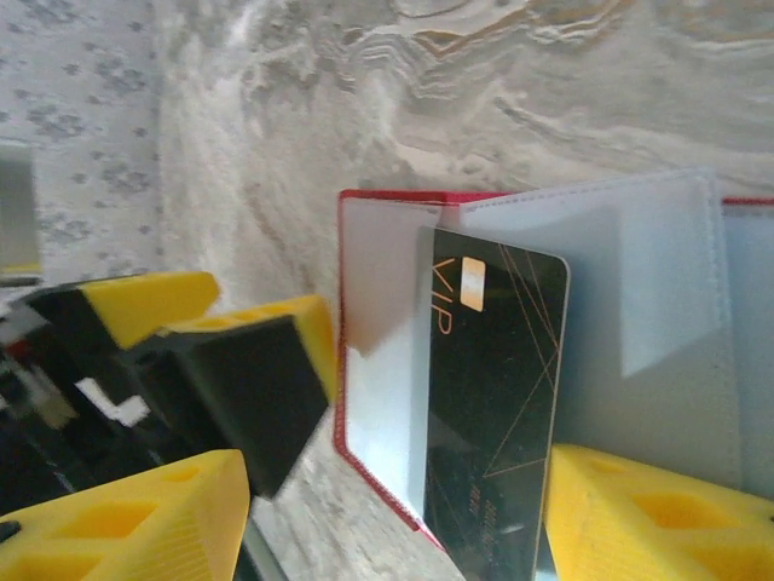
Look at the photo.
Input: Is the gripper misaligned with the black VIP card at (x=496, y=400) by more than 1.1 centimetres?
Options: No | Yes
Output: Yes
Input: Compared to the open card holder at (x=653, y=279), is the black VIP card at (x=496, y=400) more to the left or to the right in this photo?
Options: right | left
Output: left
Input: In this photo, which way must the open card holder at (x=653, y=279) travel vertically to reach the black VIP card at (x=496, y=400): up or down?
Options: down | up
Output: down
